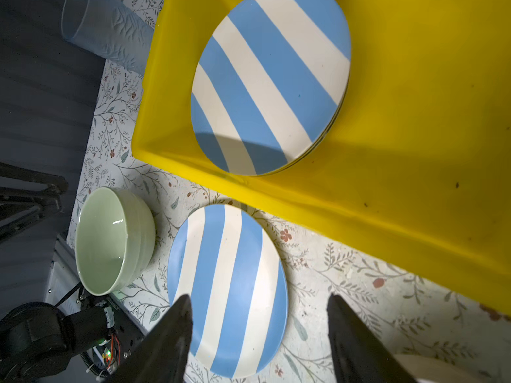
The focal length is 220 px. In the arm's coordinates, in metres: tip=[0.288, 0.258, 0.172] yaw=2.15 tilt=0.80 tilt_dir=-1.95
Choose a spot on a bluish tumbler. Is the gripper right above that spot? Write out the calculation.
Bluish tumbler: at (108, 35)
Going straight down, the gripper lands at: (335, 255)
Gap right in the image ≈ -0.256 m
Gap up in the image ≈ 0.263 m
Image right, in the arm's axes = (cos(yaw), sin(yaw)) = (cos(2.15), sin(2.15)) = (-0.547, 0.837)
Image up, in the arm's axes = (-sin(yaw), cos(yaw)) = (-0.837, -0.547)
Move = gap right × image right + gap up × image up = -0.256 × (-0.547, 0.837) + 0.263 × (-0.837, -0.547) = (-0.080, -0.358) m
Target = tip + move = (0.288, 0.258) + (-0.080, -0.358) = (0.208, -0.100) m
Distance to move = √((-0.080)² + (-0.358)²) = 0.367 m
Lined up (within 0.02 m)? 0.367 ≥ 0.02, so no
